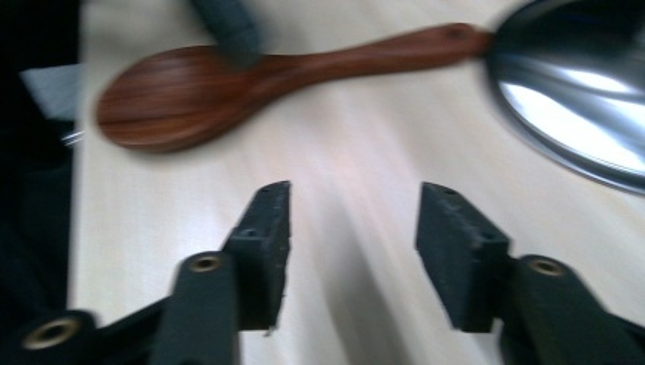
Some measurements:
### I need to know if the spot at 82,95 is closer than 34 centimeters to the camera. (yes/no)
yes

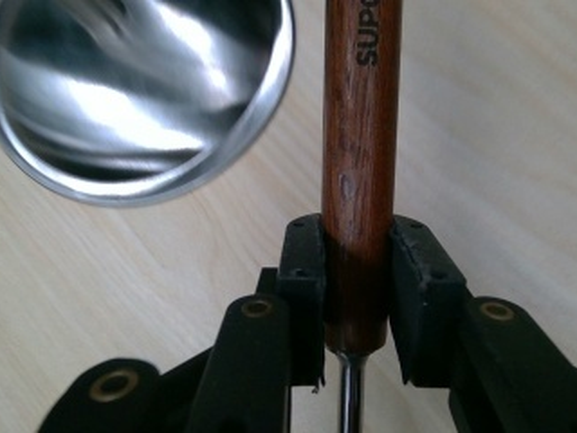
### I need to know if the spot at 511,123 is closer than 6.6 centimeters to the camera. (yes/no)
no

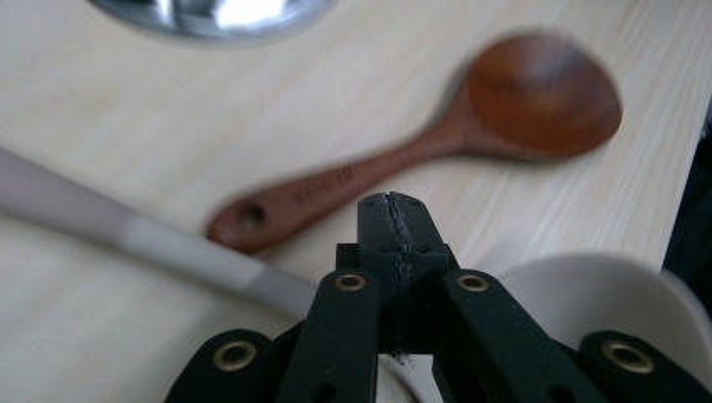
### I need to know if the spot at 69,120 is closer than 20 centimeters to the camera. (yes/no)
yes

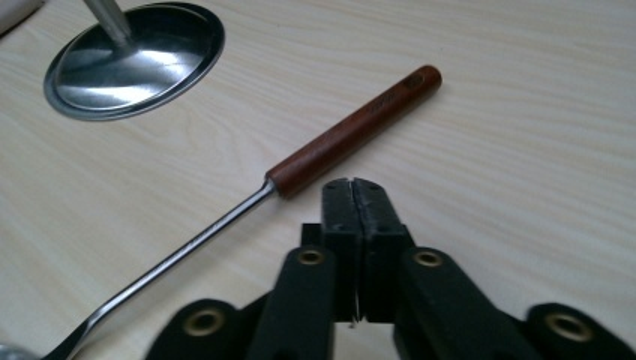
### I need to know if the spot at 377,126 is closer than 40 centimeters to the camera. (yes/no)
yes

